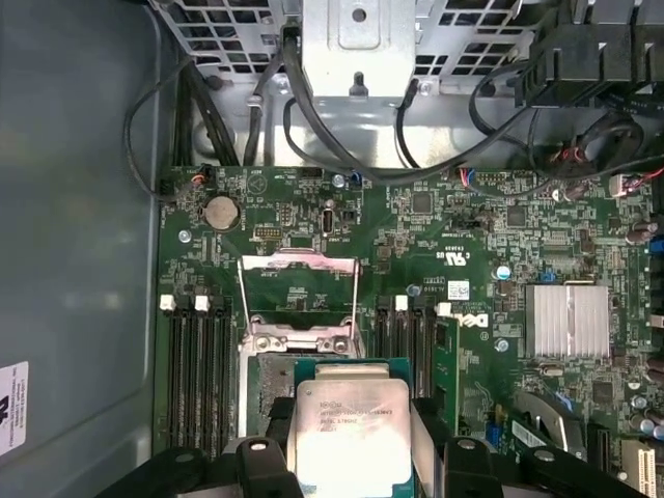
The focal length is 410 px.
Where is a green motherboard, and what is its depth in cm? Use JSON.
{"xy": [443, 259], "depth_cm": 25.2}
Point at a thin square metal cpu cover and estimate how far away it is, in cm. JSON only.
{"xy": [354, 424], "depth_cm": 15.5}
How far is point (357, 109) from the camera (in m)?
0.27
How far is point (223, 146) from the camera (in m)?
0.27
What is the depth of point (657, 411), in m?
0.24
